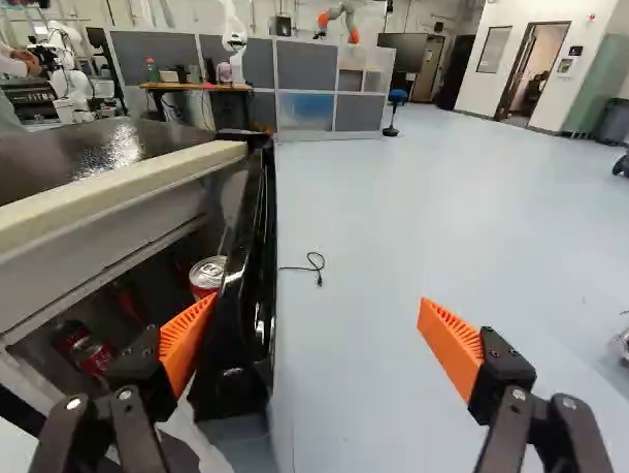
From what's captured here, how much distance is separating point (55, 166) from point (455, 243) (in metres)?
1.880

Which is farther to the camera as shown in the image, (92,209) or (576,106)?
(576,106)

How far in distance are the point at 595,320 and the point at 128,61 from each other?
4246 millimetres

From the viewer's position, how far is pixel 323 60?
3.346 metres

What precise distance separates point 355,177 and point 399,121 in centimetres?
414.4

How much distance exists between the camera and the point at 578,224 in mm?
1963

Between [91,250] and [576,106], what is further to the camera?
[576,106]

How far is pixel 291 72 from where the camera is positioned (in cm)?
329.1

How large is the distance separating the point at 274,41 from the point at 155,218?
3503 mm

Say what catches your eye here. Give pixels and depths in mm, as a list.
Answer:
- floor (356, 403): 804 mm

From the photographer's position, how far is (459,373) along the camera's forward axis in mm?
124

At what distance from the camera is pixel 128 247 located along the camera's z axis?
15.85 inches

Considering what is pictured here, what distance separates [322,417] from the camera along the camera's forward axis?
767 millimetres

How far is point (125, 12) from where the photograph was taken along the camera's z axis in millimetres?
5931

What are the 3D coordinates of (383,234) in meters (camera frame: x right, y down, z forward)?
(0.486, -0.008, 1.722)

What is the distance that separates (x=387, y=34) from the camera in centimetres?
768.3

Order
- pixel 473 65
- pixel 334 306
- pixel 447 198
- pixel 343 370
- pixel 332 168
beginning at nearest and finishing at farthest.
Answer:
pixel 343 370, pixel 334 306, pixel 447 198, pixel 332 168, pixel 473 65

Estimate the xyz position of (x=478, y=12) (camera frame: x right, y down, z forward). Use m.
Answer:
(4.725, -6.421, 6.954)
